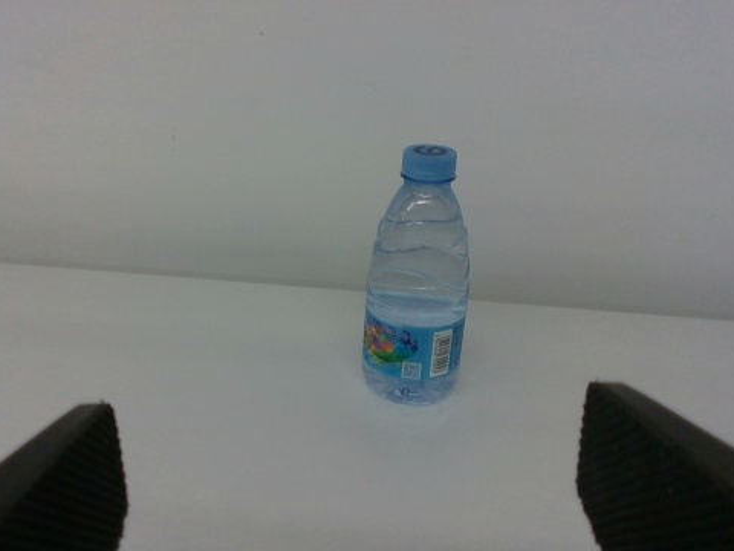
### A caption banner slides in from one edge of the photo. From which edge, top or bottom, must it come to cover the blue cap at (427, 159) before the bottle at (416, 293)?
top

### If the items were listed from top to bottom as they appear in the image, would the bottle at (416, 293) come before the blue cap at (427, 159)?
no

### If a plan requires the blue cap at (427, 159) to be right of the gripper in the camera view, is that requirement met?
yes

